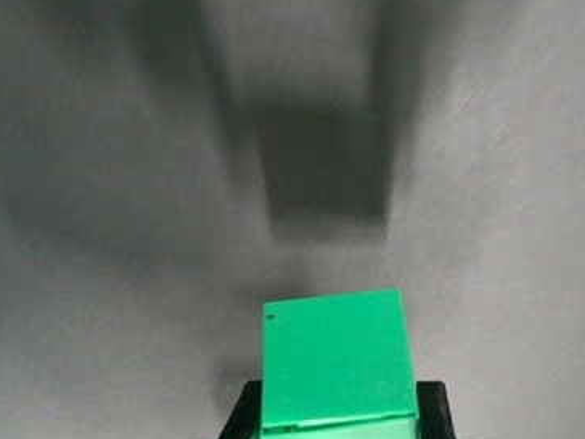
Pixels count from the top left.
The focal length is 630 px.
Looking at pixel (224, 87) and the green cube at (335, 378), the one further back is pixel (224, 87).
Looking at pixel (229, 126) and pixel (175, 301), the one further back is pixel (175, 301).
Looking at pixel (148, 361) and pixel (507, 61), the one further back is pixel (148, 361).
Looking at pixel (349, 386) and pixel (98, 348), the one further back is pixel (98, 348).
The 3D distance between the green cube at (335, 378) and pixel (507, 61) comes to 84 mm.
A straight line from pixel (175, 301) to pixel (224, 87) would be 91 mm long.
